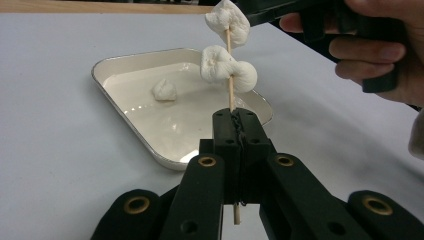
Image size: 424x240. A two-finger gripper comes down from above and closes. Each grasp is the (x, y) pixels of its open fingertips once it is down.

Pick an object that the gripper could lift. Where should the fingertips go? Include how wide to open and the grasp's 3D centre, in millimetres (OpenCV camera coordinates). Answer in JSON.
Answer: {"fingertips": [[152, 81], [176, 109]], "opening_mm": 50, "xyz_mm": [-51, -27, 231]}

